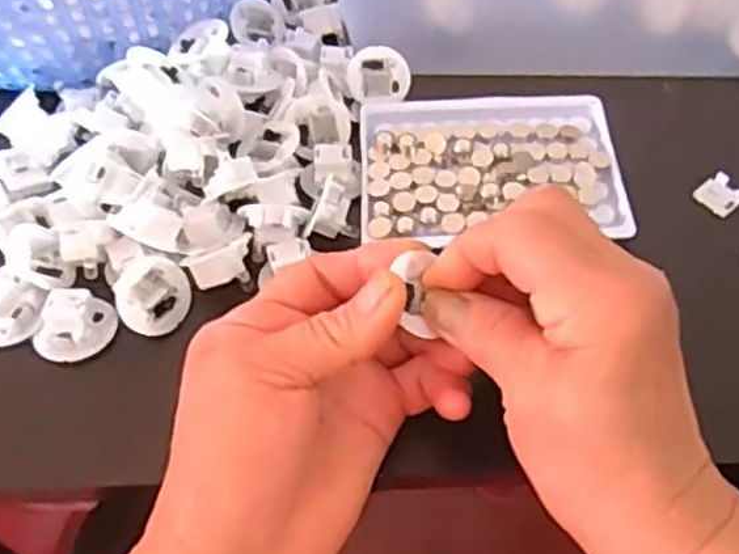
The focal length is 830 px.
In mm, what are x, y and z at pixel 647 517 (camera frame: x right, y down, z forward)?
(84, 73, 247)

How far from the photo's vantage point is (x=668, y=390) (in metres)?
0.25

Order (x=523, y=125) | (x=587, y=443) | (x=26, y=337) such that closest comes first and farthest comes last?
1. (x=587, y=443)
2. (x=26, y=337)
3. (x=523, y=125)

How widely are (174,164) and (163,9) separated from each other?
0.09 m

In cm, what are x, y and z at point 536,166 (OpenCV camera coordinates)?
(8.4, -5.5, 40.9)

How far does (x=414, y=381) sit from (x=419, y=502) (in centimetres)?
70.0

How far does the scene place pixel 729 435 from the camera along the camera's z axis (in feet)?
1.07

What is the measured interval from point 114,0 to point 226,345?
0.678 feet

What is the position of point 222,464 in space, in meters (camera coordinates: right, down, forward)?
(-0.046, 0.059, 0.280)

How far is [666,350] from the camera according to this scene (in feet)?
0.83

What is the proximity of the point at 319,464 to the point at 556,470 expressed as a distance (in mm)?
84

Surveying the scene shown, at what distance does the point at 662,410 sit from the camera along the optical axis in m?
0.25

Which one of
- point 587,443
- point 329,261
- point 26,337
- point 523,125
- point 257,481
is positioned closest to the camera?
point 587,443

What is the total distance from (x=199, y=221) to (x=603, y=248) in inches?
7.88

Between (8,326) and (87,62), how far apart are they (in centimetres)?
14.5

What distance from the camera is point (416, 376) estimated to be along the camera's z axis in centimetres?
33.1

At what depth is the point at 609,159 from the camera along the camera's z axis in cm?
40.9

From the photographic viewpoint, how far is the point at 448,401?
30.4 cm

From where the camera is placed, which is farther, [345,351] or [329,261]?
[329,261]

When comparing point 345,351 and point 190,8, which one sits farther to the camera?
point 190,8

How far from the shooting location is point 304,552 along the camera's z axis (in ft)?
0.95

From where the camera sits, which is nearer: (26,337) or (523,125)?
(26,337)

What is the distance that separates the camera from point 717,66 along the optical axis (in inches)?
17.86
